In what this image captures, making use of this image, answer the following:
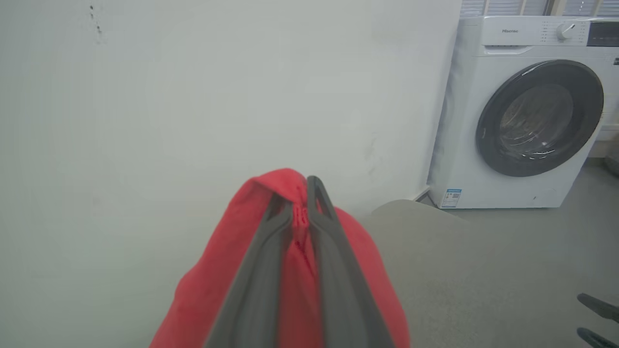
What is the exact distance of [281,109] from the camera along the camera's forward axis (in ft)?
1.77

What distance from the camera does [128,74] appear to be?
34.6 cm

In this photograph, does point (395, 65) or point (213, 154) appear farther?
point (395, 65)

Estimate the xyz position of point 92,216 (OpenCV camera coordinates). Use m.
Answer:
(-0.349, 0.081, 0.367)

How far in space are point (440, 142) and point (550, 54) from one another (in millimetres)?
511

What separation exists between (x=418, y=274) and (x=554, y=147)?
39.99 inches

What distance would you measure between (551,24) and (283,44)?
101.3cm

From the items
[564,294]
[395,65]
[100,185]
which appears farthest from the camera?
[395,65]

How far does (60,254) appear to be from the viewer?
0.35m

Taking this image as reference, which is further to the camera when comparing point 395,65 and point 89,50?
point 395,65

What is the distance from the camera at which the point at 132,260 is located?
42.6 cm

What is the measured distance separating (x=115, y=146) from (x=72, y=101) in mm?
82

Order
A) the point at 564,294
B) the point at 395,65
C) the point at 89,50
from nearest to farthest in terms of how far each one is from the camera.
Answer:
the point at 89,50 → the point at 564,294 → the point at 395,65

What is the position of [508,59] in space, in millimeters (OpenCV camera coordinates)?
(758, -405, 860)

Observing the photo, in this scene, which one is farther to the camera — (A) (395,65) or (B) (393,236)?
(A) (395,65)

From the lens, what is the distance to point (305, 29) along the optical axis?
0.52m

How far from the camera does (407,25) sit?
0.75 metres

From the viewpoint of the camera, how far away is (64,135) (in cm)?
31.8

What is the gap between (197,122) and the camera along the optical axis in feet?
1.42

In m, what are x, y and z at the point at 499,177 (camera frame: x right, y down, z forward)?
(0.917, 0.055, 1.105)

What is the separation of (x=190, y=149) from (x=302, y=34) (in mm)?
342

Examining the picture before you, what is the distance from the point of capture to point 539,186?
3.547ft

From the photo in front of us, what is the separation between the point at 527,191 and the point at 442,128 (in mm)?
527
